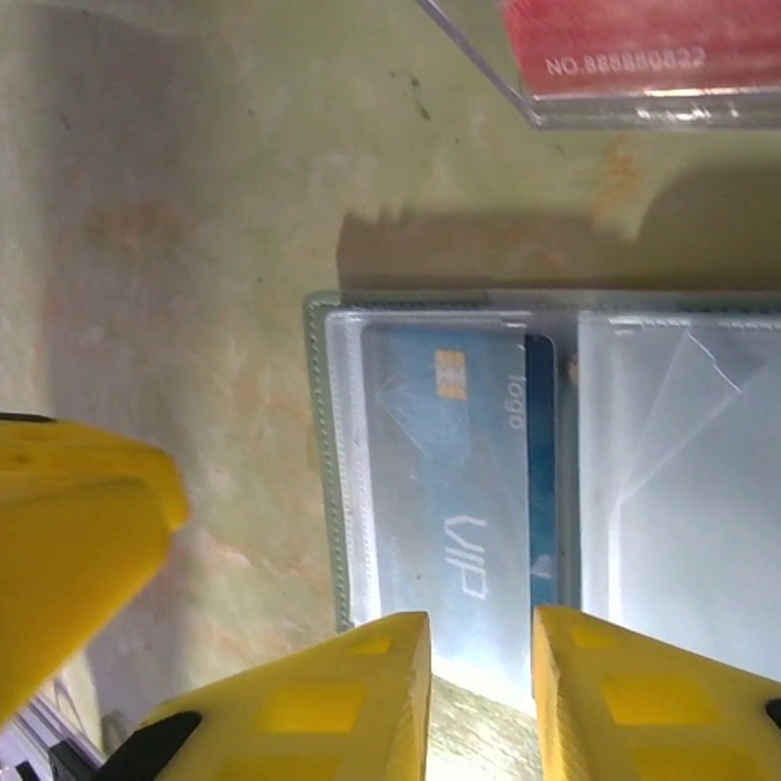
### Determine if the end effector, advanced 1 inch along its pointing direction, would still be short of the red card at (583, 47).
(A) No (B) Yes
B

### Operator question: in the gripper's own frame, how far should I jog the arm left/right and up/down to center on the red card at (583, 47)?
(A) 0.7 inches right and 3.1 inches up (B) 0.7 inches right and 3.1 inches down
A

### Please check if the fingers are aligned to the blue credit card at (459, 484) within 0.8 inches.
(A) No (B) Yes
B

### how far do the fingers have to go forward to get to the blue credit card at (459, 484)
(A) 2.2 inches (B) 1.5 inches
A

